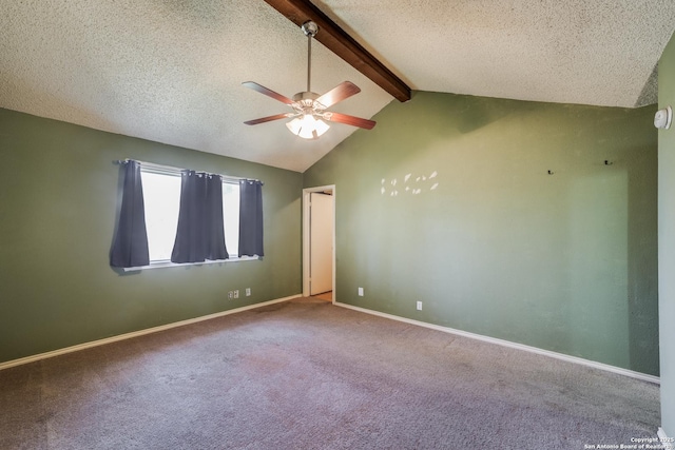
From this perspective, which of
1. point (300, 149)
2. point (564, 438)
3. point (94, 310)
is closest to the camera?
point (564, 438)

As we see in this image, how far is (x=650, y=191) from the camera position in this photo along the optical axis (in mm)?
2461

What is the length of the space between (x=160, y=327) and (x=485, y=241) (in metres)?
4.24

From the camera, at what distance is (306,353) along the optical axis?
2986 mm

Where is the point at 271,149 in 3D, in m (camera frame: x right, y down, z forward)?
(-1.04, -1.20, 4.44)

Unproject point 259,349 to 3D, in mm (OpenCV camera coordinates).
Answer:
(-853, 1369, 3084)

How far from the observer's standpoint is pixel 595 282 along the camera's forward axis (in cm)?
271

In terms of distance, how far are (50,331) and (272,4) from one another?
12.5 ft

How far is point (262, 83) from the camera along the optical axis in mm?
3129

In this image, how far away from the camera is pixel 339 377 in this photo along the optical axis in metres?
2.49

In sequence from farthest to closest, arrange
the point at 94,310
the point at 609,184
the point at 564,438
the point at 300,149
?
the point at 300,149 > the point at 94,310 > the point at 609,184 > the point at 564,438

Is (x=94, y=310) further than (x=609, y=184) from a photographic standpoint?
Yes

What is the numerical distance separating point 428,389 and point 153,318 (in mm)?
3379

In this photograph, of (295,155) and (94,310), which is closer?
(94,310)

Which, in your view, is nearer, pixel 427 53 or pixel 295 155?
pixel 427 53

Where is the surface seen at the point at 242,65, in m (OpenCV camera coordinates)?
(-0.97, -1.61, 2.84)

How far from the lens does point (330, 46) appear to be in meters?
2.62

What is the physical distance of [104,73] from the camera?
2.59 meters

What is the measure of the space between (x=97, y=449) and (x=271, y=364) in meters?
1.33

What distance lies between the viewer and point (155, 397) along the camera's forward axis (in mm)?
2199

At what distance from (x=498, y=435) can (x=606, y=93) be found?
290 cm

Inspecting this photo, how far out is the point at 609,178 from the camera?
2643mm

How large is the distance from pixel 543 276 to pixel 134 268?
4.72m
